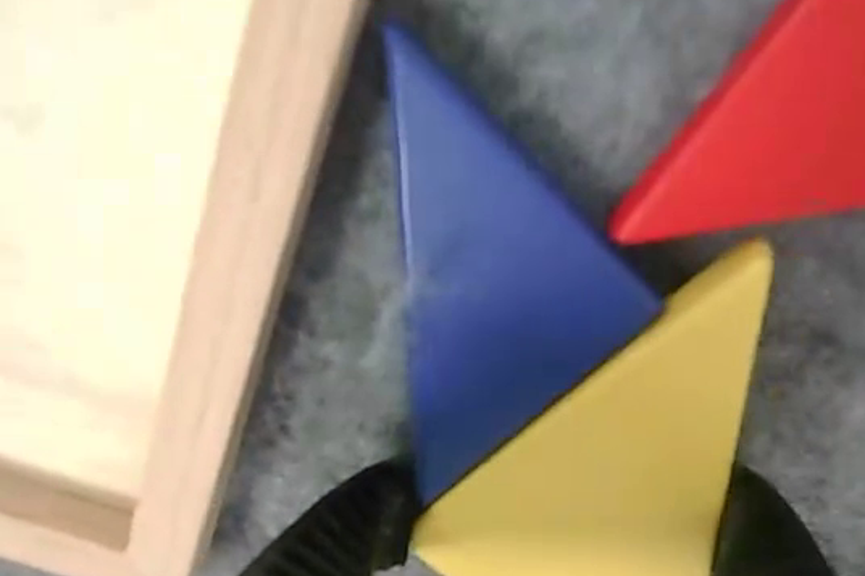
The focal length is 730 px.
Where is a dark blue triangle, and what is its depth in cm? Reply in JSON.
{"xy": [486, 281], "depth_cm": 9.6}
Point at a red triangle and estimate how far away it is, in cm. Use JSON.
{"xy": [856, 118], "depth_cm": 8.4}
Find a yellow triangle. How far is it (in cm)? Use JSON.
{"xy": [597, 507], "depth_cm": 10.7}
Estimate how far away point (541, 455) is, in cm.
10.5
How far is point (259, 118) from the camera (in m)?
0.086
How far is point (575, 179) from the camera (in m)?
0.096
